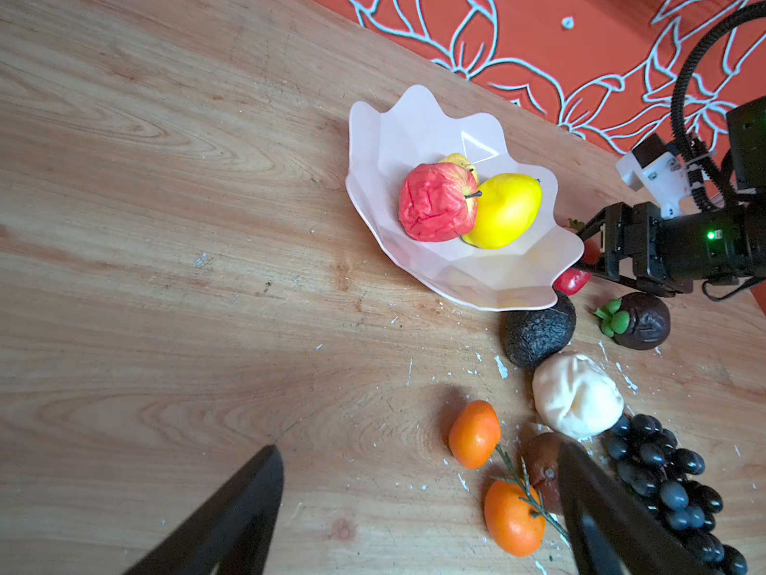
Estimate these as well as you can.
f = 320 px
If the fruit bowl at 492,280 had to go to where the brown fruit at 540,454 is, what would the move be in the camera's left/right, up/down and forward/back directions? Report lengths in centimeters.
Right: 1.7 centimetres, down: 12.0 centimetres, back: 8.0 centimetres
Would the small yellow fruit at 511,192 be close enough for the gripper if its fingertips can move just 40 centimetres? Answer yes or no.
Yes
